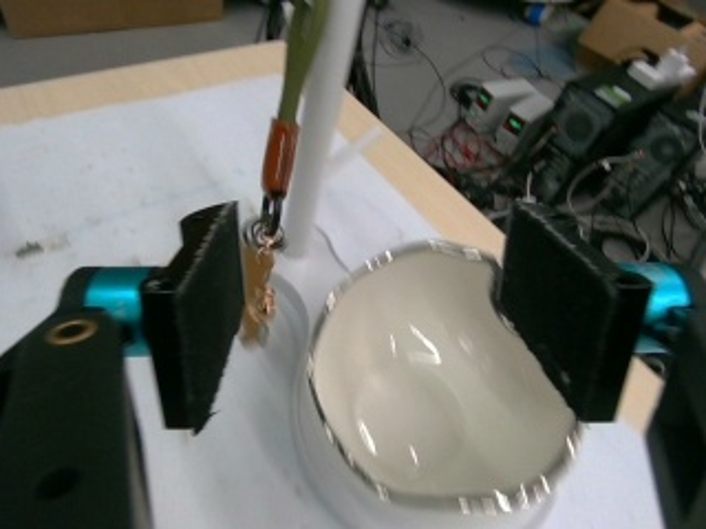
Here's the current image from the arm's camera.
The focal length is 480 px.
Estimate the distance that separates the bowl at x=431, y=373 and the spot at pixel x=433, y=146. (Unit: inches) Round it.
I'd say 55 in.

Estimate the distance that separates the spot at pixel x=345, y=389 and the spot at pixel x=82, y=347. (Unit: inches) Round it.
I'd say 9 in.

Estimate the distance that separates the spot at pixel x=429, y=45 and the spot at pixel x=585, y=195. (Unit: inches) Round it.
I'd say 39 in.

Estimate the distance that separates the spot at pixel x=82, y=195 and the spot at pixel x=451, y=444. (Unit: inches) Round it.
I'd say 12 in.

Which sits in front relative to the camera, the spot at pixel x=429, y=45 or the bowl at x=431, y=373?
The bowl at x=431, y=373, it seems.

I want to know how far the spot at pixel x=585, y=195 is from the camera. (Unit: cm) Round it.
Depth: 151 cm.

